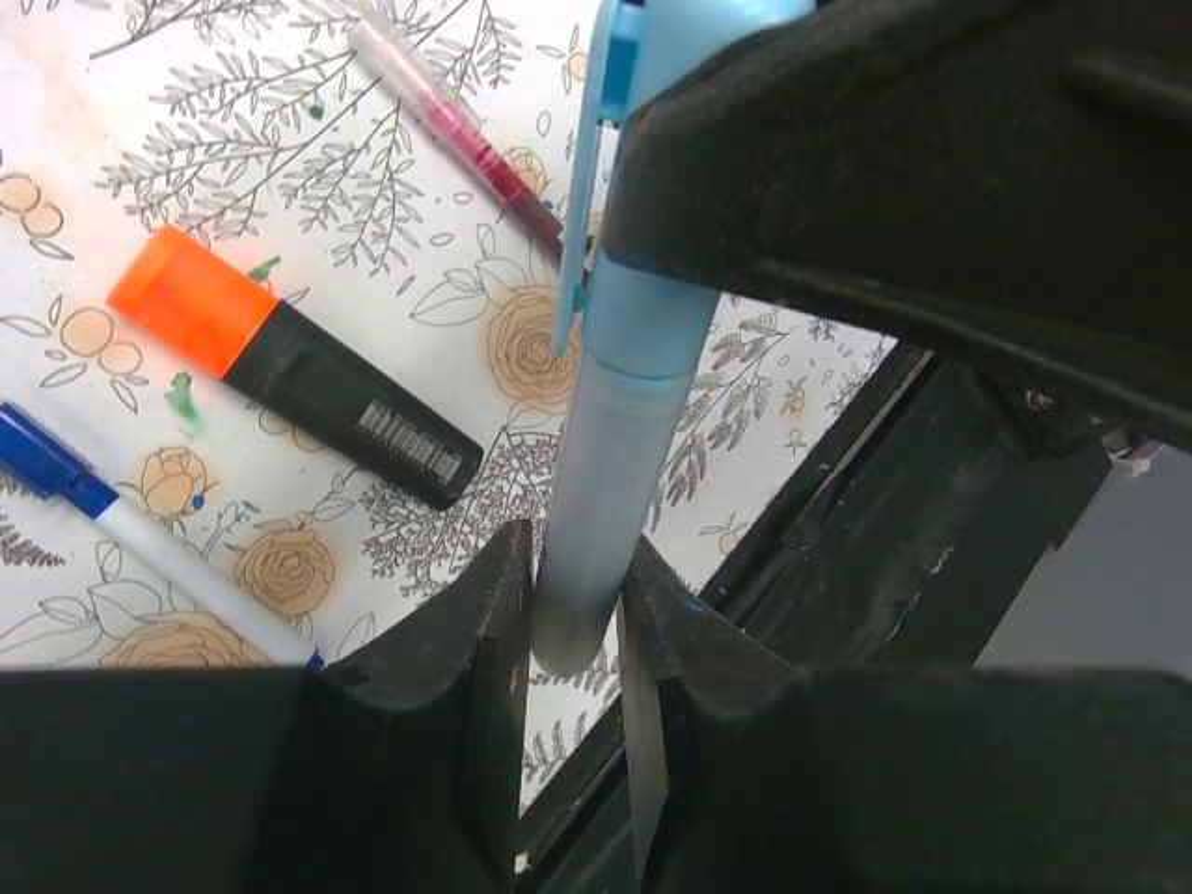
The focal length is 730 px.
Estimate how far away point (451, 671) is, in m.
0.075
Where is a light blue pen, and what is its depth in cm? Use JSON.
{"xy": [606, 468], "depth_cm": 9.3}
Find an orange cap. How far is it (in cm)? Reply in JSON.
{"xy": [189, 300], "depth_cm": 18.4}
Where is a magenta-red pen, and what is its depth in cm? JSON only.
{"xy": [457, 131], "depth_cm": 22.1}
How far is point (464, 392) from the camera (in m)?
0.233
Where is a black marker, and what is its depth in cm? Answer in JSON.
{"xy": [356, 412], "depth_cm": 20.4}
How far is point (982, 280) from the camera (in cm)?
6.3
